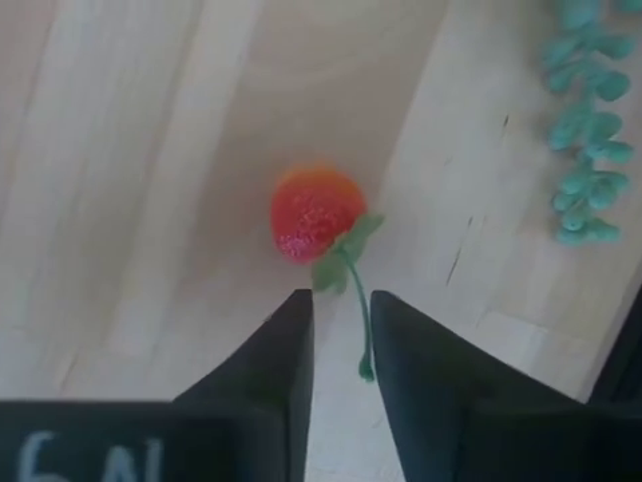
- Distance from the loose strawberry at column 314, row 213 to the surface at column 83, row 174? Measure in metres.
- roughly 0.060 m
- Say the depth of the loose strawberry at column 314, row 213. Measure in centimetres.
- Roughly 11.1 cm from the viewpoint.
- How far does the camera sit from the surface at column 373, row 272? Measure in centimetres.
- The depth is 13.1 cm.
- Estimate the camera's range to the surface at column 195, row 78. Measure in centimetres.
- 10.8 cm.
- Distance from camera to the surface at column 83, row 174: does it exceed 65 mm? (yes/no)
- yes
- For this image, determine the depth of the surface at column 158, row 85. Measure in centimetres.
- 10.7 cm, roughly.
